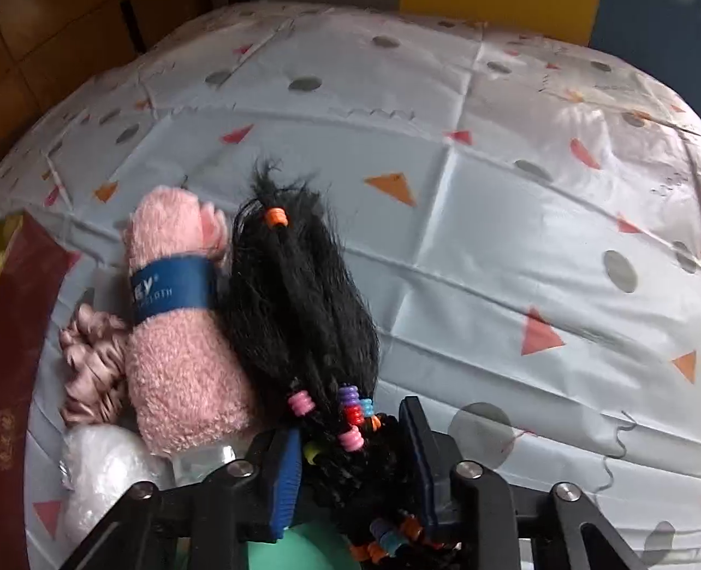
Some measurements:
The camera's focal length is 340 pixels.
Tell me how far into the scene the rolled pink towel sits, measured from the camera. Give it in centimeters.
10.4

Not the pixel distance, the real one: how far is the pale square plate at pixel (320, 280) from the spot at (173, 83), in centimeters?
not in frame

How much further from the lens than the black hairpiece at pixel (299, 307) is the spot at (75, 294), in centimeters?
6.8

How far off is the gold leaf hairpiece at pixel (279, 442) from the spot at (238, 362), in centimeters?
no gold leaf hairpiece in view

